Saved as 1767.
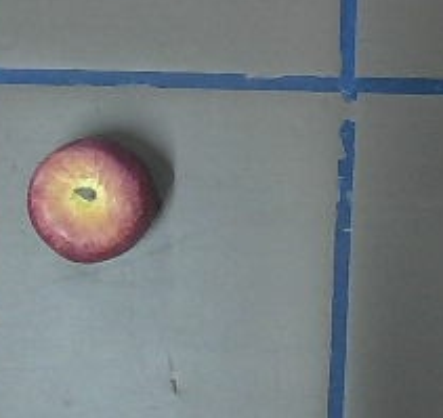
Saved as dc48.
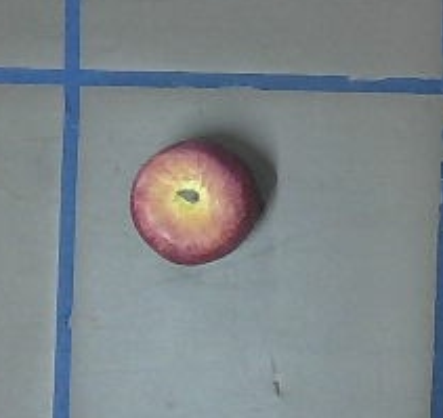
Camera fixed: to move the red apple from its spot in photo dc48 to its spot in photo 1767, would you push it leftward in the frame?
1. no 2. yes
2
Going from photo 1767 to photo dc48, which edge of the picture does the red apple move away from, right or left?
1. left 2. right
1
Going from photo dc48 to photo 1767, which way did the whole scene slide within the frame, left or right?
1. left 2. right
1
